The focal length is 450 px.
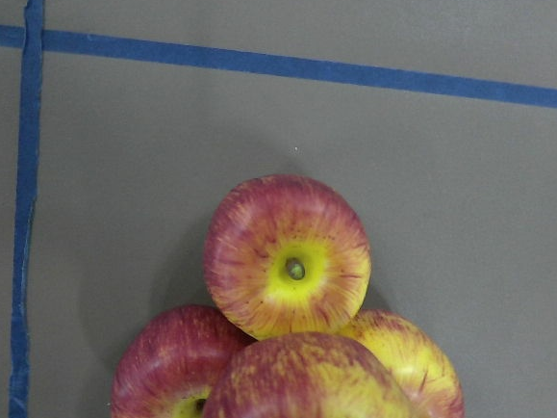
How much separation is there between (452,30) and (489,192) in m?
0.084

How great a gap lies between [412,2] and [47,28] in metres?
0.176

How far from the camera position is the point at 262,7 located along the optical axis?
8.58 inches

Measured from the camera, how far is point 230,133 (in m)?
0.220

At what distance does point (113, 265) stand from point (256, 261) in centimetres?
9.2

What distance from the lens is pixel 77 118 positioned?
0.214 m

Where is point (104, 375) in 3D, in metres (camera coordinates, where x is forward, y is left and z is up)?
(0.224, 0.088, -0.084)

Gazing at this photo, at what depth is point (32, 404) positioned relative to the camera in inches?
8.75

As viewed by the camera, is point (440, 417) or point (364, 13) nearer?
point (440, 417)

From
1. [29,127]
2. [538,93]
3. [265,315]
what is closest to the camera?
[265,315]

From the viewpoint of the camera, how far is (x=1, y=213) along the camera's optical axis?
214 mm

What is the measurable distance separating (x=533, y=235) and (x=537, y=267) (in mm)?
17

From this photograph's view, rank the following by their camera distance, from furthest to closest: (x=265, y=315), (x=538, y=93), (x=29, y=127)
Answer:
(x=538, y=93) > (x=29, y=127) > (x=265, y=315)

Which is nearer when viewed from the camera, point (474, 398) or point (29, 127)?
point (29, 127)

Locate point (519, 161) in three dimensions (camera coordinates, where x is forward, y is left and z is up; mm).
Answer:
(234, -125, 25)

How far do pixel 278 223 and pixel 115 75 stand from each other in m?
0.115

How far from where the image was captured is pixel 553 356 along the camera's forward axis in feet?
0.798

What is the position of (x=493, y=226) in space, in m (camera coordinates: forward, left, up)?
(0.235, -0.113, -0.009)

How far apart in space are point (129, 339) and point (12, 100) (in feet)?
0.420

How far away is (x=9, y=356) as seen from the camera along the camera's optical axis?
0.719 feet

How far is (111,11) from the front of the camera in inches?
8.35

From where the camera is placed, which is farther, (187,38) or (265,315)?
(187,38)

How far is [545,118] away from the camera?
234mm
